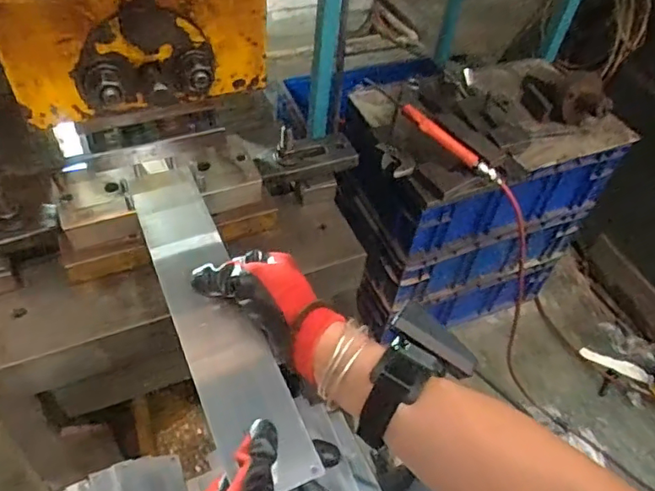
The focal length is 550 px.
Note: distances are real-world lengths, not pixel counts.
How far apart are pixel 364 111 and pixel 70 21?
0.74 metres

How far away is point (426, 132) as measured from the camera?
34.54 inches

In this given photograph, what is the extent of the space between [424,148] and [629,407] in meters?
0.79

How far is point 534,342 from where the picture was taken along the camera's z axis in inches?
53.57

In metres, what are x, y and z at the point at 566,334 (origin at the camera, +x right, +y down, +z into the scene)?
(0.592, 0.220, 1.352)

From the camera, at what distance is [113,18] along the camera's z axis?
0.34 metres

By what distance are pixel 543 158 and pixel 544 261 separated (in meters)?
0.36

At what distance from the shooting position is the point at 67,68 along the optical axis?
353mm

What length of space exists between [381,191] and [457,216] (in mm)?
148

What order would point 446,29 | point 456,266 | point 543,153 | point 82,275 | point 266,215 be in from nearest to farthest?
point 82,275
point 266,215
point 543,153
point 456,266
point 446,29

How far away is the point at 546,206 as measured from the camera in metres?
1.13

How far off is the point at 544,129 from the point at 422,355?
0.83 metres

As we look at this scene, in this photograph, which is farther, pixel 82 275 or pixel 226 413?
pixel 82 275

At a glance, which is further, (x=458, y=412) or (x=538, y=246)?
(x=538, y=246)

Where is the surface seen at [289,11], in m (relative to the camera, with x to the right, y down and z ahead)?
(-0.134, -0.822, 1.938)

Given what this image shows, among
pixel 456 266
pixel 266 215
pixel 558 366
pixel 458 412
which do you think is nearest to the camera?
pixel 458 412

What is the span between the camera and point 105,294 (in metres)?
0.52

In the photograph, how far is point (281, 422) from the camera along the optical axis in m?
0.39

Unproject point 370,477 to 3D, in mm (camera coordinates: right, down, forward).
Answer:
(45, 243, 577)

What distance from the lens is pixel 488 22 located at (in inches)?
70.37

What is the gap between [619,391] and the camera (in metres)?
1.24

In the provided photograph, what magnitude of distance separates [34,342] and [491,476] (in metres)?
0.39

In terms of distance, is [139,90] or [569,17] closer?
[139,90]
